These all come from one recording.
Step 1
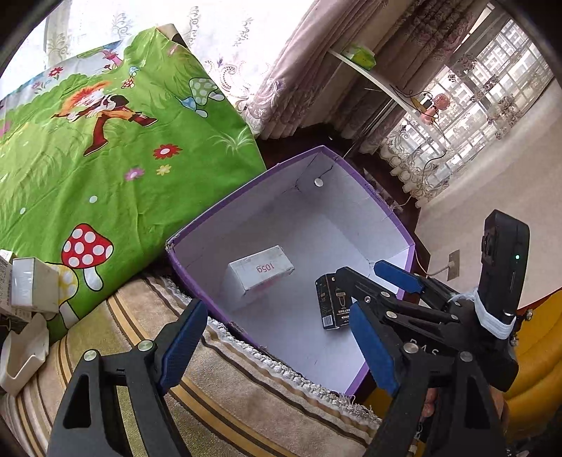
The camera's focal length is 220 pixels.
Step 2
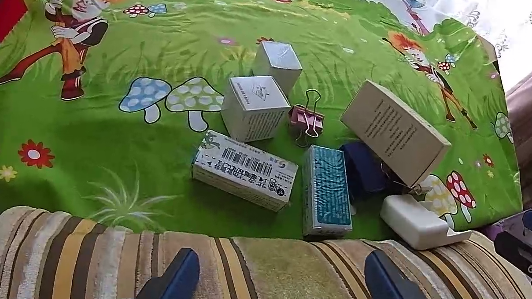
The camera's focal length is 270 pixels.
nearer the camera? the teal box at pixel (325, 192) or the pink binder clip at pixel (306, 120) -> The teal box
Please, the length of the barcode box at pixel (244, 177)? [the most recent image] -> 7.2 centimetres
